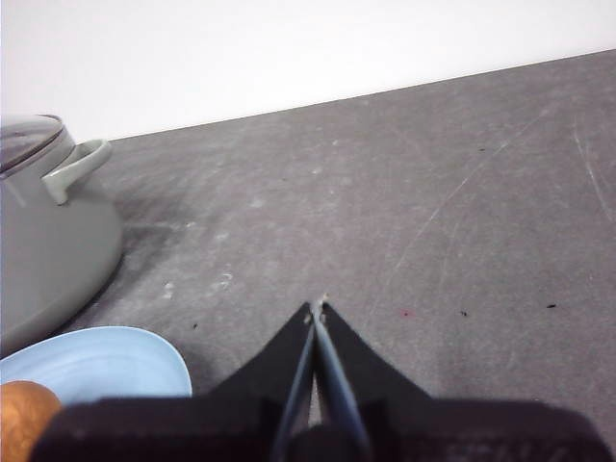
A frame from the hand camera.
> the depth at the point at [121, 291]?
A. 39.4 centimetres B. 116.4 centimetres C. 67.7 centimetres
A
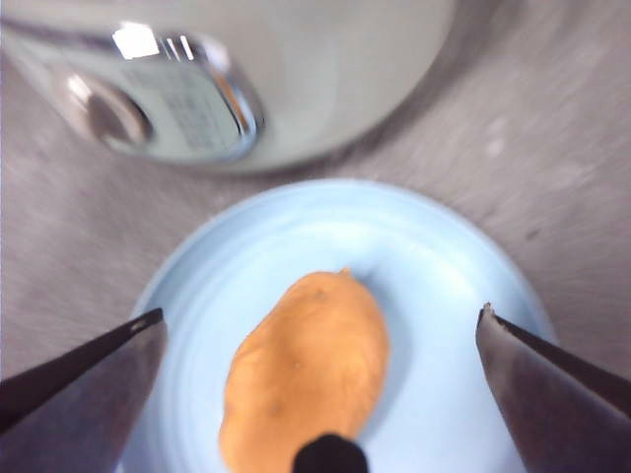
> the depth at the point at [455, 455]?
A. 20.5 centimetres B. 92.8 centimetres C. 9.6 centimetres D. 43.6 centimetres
A
